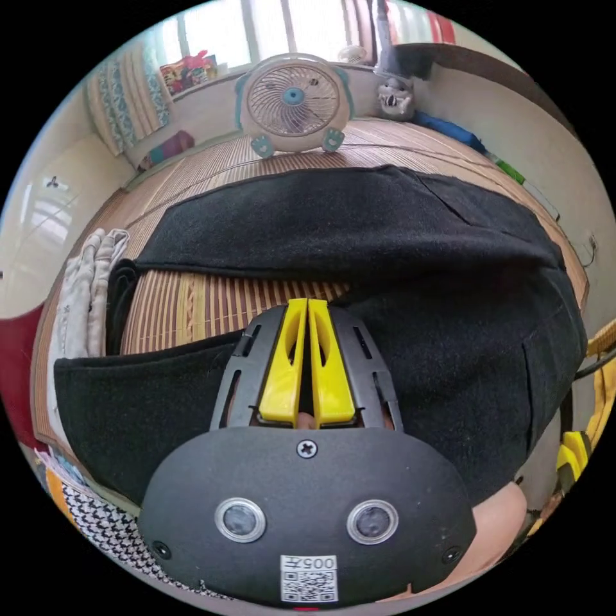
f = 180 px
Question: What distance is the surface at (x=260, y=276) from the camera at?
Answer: 21.4 cm

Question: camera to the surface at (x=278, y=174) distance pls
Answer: 33.6 cm

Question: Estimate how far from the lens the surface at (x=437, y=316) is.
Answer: 18.1 cm

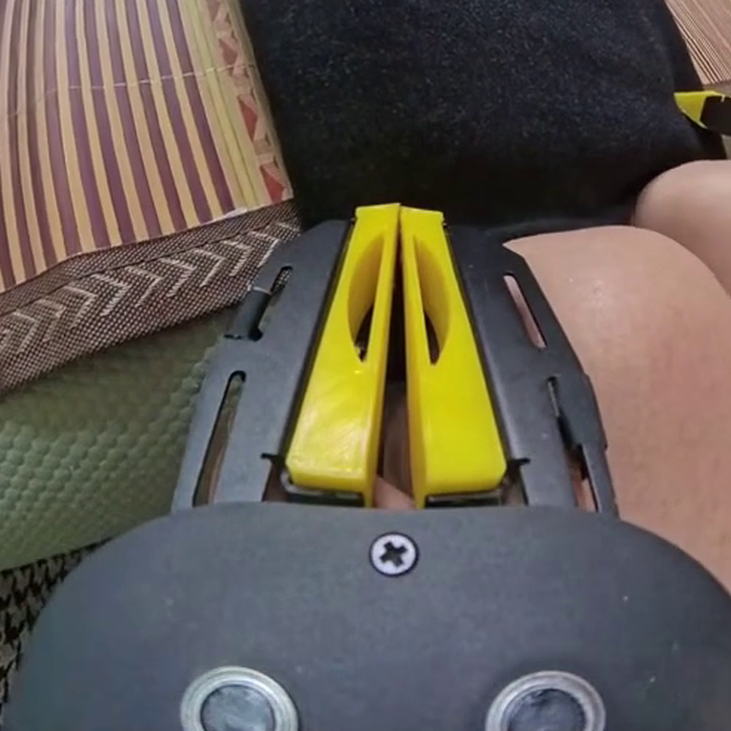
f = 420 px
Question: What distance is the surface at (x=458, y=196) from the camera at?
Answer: 20.1 cm

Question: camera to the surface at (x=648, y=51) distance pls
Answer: 22.2 cm

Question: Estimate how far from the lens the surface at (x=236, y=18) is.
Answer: 17.6 cm

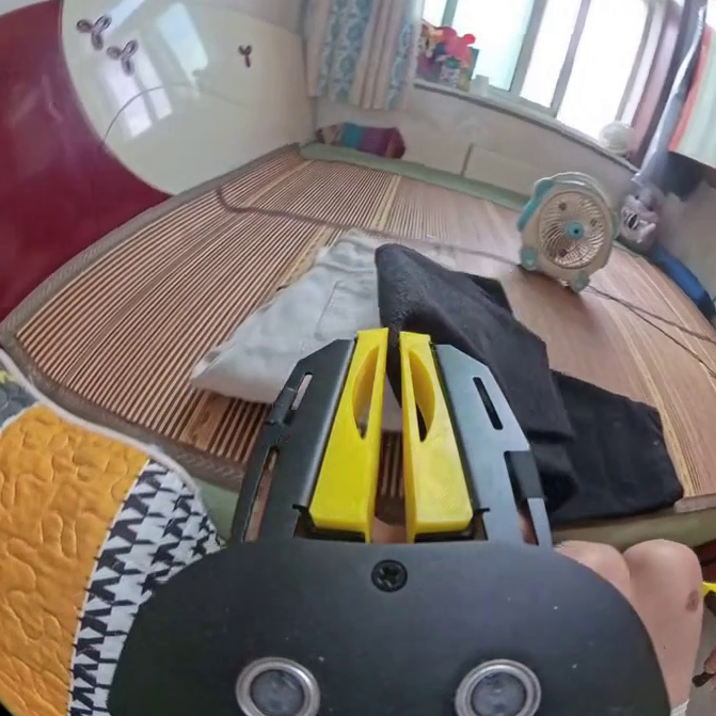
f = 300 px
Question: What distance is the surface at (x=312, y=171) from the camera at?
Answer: 126.2 cm

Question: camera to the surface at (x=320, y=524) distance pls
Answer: 6.5 cm

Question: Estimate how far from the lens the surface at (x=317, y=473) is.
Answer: 7.4 cm

